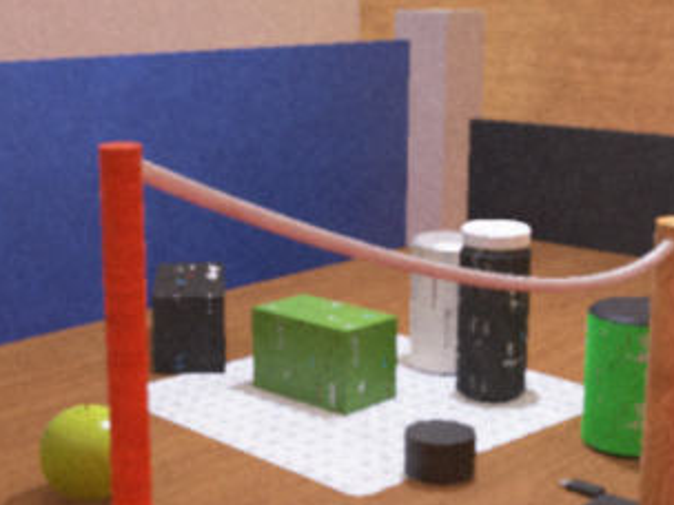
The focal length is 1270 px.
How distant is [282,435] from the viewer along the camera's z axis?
39.33 inches

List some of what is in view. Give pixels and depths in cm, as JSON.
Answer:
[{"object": "jar", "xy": [493, 315], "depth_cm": 105.6}, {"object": "box", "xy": [324, 353], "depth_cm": 104.8}, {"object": "cap", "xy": [440, 452], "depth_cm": 89.7}]

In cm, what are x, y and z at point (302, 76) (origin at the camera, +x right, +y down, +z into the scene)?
(-4.6, -23.6, 170.6)

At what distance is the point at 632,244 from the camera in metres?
1.655

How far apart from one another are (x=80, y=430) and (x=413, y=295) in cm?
40.1

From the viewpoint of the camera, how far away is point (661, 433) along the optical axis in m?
0.758

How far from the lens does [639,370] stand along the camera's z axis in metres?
0.936

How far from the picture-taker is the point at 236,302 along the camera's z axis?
4.631ft

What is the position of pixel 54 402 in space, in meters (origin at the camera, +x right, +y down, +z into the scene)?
(-0.241, 0.128, 1.073)

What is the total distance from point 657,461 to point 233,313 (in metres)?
0.676

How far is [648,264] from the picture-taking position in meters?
0.712

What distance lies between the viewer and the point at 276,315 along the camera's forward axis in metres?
1.081

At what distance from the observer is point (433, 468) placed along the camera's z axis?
2.952 ft
